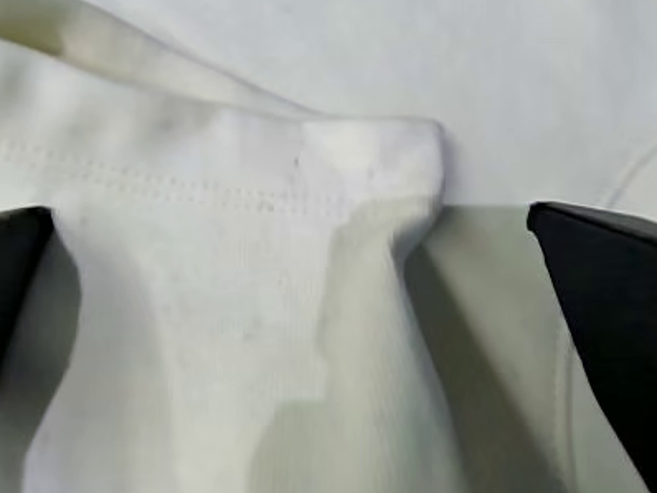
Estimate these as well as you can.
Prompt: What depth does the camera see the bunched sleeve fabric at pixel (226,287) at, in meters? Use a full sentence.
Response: The z-distance from the camera to the bunched sleeve fabric at pixel (226,287) is 0.095 m.

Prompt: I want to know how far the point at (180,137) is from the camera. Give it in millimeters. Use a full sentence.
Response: The point at (180,137) appears at a camera distance of 99 mm.

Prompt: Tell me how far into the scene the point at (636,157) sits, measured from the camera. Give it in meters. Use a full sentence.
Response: The distance between the lens and the point at (636,157) is 0.129 m.

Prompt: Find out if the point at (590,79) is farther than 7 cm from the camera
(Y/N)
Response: Y.

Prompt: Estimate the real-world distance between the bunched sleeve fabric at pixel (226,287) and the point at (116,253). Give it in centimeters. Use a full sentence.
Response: Going straight from the bunched sleeve fabric at pixel (226,287) to the point at (116,253) covers 2.2 cm.

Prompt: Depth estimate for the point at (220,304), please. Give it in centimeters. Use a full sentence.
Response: The depth of the point at (220,304) is 9.4 cm.

